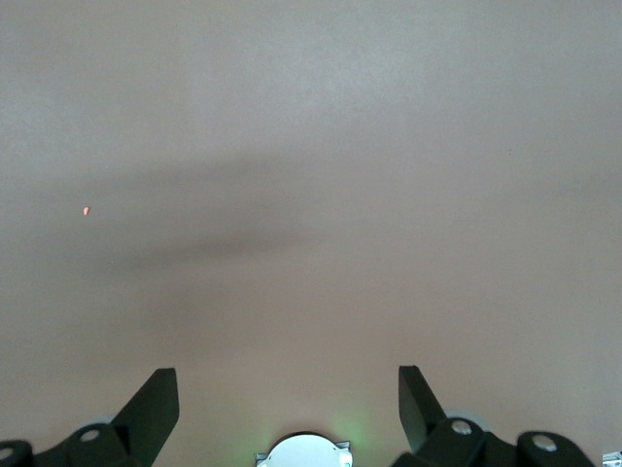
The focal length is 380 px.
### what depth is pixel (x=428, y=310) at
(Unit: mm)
roughly 652 millimetres

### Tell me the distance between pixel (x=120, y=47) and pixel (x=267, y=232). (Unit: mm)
roughly 321 millimetres

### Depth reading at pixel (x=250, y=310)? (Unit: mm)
roughly 628 millimetres

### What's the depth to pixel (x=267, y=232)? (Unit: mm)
roughly 589 millimetres

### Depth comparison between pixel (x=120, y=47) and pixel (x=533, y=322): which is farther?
pixel (x=533, y=322)

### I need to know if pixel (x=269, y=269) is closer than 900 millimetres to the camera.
yes

